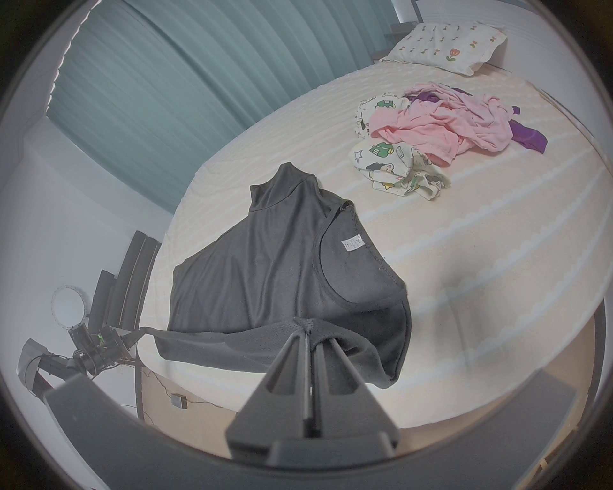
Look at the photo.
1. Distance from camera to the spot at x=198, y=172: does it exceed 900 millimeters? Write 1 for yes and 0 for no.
1
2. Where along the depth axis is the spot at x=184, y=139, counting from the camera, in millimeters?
The depth is 1287 millimeters.
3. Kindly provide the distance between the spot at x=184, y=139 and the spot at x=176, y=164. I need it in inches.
Approximately 15.0 inches.
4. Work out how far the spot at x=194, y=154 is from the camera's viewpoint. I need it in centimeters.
Around 146.1 centimeters.
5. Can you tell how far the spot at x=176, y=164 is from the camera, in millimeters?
Looks like 1521 millimeters.
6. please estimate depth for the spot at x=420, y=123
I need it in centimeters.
Around 21.7 centimeters.
